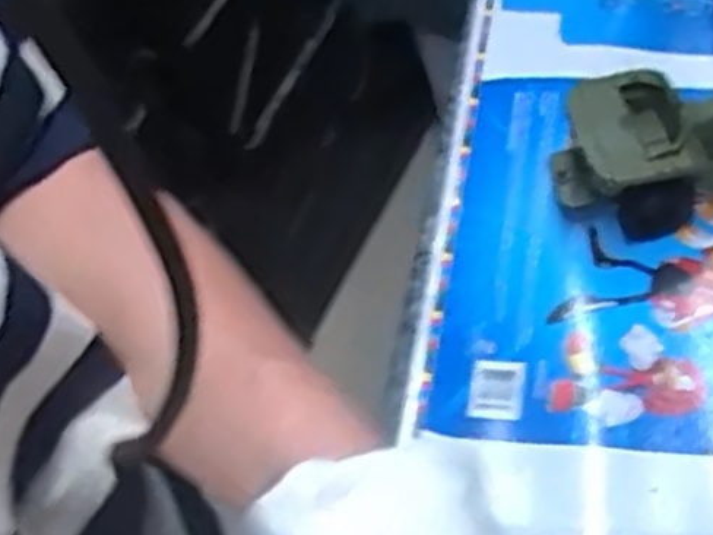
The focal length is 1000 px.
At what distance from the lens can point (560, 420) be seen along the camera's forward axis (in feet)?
1.765

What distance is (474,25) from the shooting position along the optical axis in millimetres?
687

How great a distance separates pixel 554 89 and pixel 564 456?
0.834 feet

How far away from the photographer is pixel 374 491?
265 mm

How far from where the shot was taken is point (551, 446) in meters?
0.527

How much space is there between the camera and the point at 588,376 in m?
0.548

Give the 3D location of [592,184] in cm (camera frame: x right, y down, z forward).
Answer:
(13.2, -4.7, 54.8)

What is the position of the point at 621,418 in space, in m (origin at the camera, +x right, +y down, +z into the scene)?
(0.145, 0.083, 0.529)

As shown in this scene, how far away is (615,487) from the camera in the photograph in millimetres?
508

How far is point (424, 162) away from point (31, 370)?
39.91 inches

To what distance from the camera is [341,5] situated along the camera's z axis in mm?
1228

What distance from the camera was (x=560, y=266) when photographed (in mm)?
585

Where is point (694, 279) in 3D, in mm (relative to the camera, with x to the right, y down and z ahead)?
(197, 6, 560)

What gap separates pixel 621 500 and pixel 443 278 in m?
0.173

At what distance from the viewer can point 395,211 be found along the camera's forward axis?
128.8 cm
